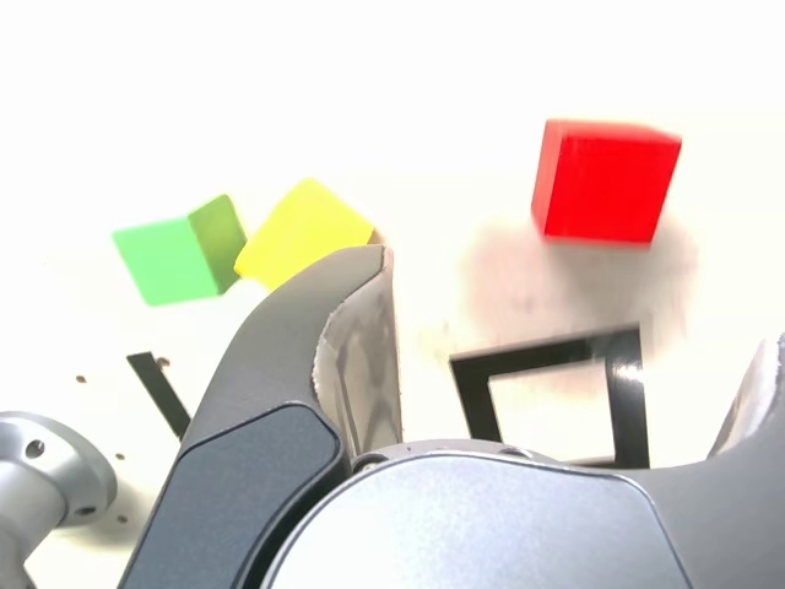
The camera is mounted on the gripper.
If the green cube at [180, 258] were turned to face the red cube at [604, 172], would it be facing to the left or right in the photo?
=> Right
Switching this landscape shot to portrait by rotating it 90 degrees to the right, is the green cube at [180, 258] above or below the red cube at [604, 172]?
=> Above
